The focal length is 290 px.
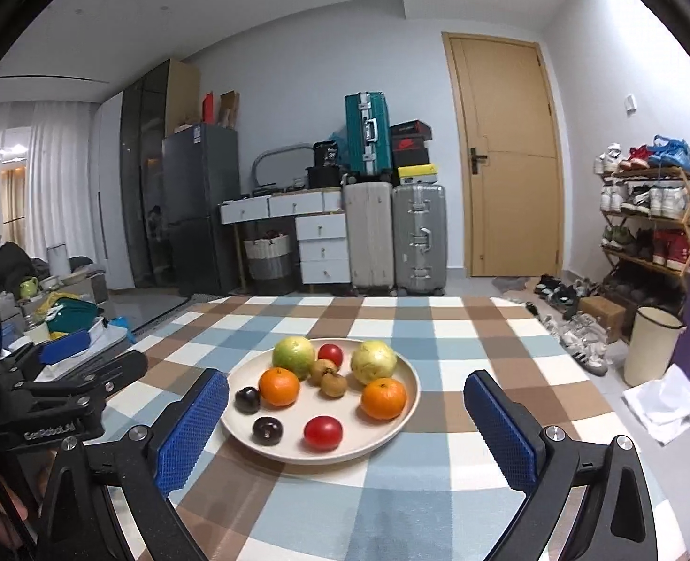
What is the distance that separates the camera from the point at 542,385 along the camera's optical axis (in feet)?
0.821

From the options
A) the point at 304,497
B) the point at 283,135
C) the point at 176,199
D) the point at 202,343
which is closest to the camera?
the point at 304,497

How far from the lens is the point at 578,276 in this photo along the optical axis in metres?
1.774

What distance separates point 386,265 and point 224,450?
1732mm

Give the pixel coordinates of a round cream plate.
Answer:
(406,381)

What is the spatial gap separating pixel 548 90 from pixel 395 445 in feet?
9.304

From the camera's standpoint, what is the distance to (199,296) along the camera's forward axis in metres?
2.194

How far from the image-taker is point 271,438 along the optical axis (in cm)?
20.6

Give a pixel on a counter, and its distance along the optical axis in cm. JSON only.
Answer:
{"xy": [427, 508], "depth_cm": 14.5}

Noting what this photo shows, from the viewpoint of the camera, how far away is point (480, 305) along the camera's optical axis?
504 mm

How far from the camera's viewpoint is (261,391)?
25.7cm

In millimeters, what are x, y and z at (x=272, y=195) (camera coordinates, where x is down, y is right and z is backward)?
(-599, -510, -1918)

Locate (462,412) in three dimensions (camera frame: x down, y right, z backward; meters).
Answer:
(0.126, 0.112, -0.239)

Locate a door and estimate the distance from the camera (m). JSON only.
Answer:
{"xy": [507, 160], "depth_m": 1.913}

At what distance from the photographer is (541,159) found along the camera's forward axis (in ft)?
5.994

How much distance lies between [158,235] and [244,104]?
148.3 centimetres

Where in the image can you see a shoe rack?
[647, 221]

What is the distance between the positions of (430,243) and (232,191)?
169.3 cm

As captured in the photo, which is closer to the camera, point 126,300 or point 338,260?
point 338,260

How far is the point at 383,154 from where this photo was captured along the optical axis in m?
1.750
